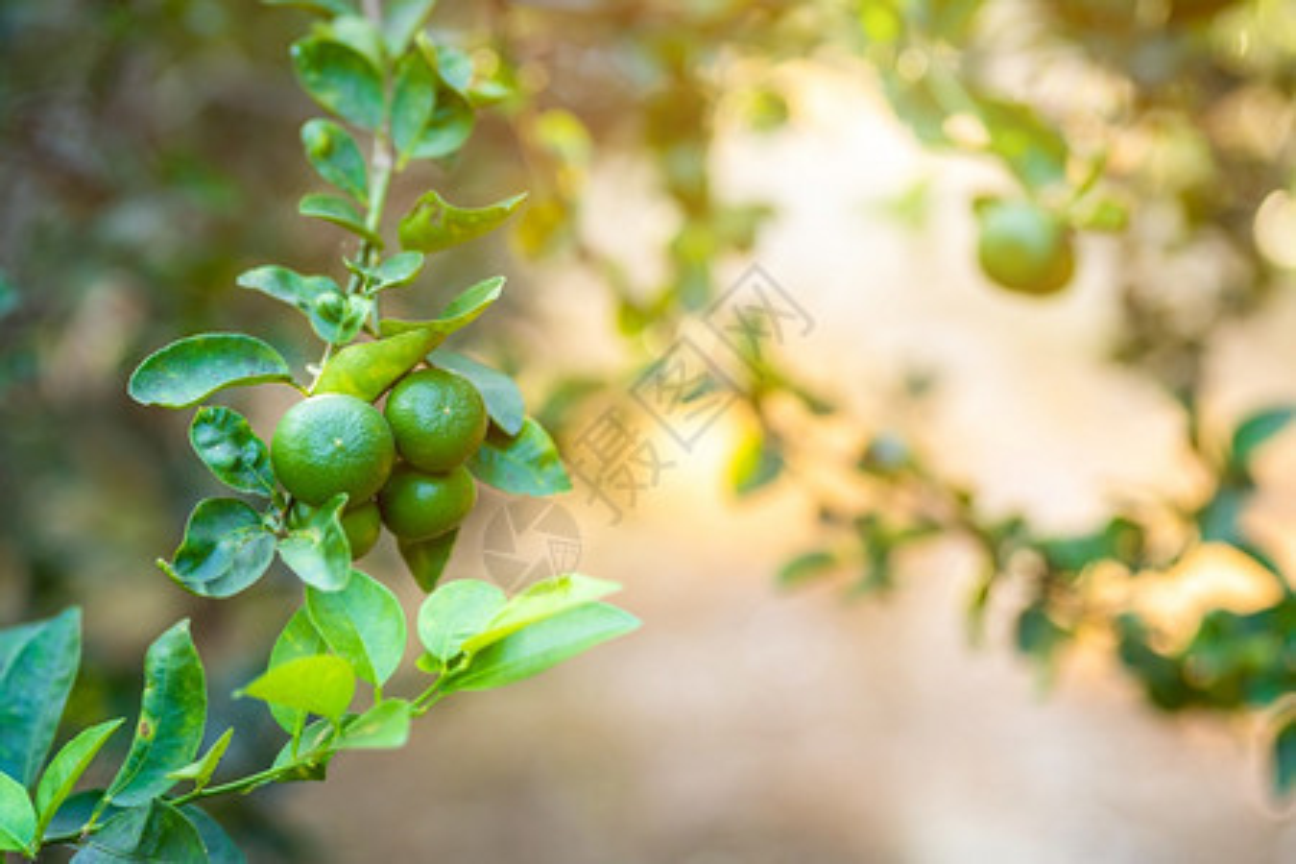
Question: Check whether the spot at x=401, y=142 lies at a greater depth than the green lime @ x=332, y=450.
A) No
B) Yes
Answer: B) Yes

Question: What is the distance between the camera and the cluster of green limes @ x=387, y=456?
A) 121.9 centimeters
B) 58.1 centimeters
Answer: B) 58.1 centimeters

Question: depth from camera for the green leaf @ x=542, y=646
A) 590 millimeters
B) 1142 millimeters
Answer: A) 590 millimeters

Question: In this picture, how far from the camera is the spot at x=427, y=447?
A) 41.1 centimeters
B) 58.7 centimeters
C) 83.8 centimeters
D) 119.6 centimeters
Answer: B) 58.7 centimeters

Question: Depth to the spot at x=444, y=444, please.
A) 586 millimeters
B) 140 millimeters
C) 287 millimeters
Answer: A) 586 millimeters

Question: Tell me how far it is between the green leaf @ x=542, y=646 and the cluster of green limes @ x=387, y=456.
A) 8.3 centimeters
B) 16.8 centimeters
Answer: A) 8.3 centimeters

